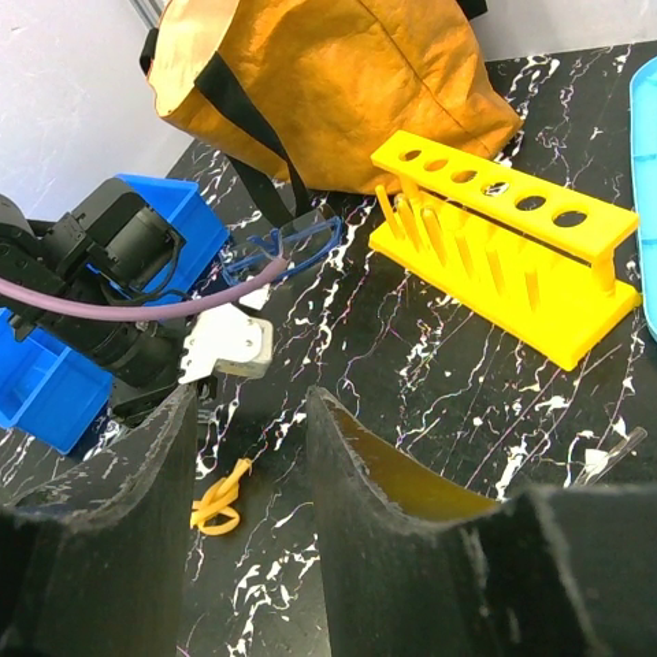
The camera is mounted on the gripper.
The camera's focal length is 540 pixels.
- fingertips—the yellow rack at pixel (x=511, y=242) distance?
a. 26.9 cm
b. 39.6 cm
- b
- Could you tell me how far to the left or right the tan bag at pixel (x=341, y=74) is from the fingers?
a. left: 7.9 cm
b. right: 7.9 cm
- b
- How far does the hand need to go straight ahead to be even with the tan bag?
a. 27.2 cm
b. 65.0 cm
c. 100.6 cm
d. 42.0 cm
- d
